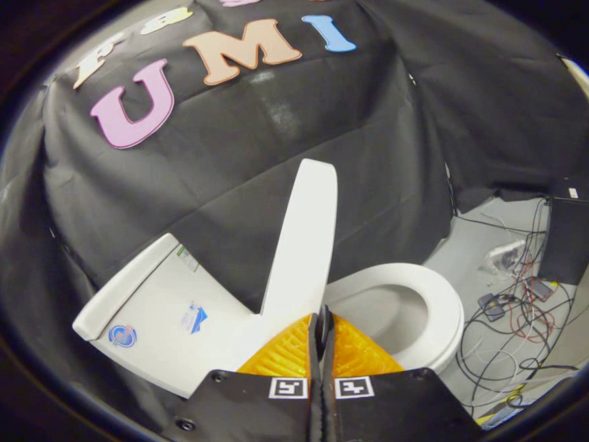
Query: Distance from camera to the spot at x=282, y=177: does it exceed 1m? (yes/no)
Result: No
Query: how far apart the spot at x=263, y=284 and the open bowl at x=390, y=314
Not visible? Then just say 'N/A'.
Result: As the crow flies, the spot at x=263, y=284 to the open bowl at x=390, y=314 is 0.450m.
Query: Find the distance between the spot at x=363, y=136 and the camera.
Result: Relative to the camera, the spot at x=363, y=136 sits at a depth of 0.748m.
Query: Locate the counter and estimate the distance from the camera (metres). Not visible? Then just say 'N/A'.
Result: N/A
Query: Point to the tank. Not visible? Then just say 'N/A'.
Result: x=156, y=303
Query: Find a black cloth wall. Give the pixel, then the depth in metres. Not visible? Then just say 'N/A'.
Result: x=223, y=154, 0.628m
